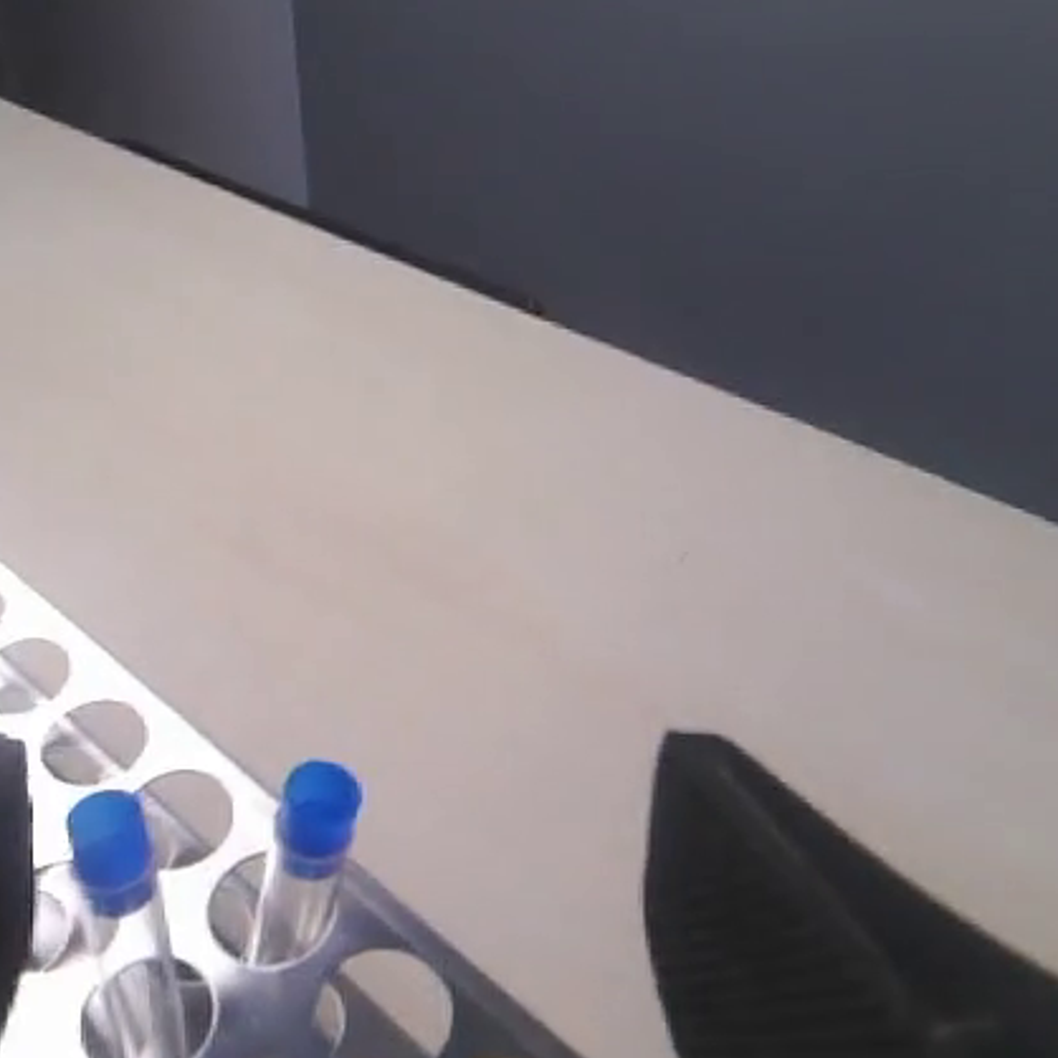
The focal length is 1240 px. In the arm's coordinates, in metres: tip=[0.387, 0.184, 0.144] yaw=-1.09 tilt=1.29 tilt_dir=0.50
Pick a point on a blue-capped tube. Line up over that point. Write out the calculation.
Blue-capped tube: pixel (320, 803)
Spot straight below the gripper: below the picture
Gap right in the picture ≈ -0.006 m
Gap up in the picture ≈ 0.042 m
Picture right, in the arm's axes = (cos(yaw), sin(yaw)) = (cos(-1.09), sin(-1.09)) = (0.462, -0.887)
Picture up, in the arm's axes = (-sin(yaw), cos(yaw)) = (0.887, 0.462)
Move = gap right × picture right + gap up × picture up = -0.006 × (0.462, -0.887) + 0.042 × (0.887, 0.462) = (0.034, 0.025) m
New position = tip + move = (0.387, 0.184) + (0.034, 0.025) = (0.421, 0.209) m
Distance to move = √(0.034² + 0.025²) = 0.042 m
Lined up to begin with (within 0.02 m)? 0.042 ≥ 0.02, so no
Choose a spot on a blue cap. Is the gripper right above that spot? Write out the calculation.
Blue cap: pixel (112, 856)
Spot straight below the gripper: below the picture
Gap right in the picture ≈ -0.037 m
Gap up in the picture ≈ 0.036 m
Picture right, in the arm's axes = (cos(yaw), sin(yaw)) = (cos(-1.09), sin(-1.09)) = (0.462, -0.887)
Picture up, in the arm's axes = (-sin(yaw), cos(yaw)) = (0.887, 0.462)
Move = gap right × picture right + gap up × picture up = -0.037 × (0.462, -0.887) + 0.036 × (0.887, 0.462) = (0.015, 0.049) m
New position = tip + move = (0.387, 0.184) + (0.015, 0.049) = (0.402, 0.233) m
Distance to move = √(0.015² + 0.049²) = 0.051 m
Lined up (within 0.02 m)? 0.051 ≥ 0.02, so no
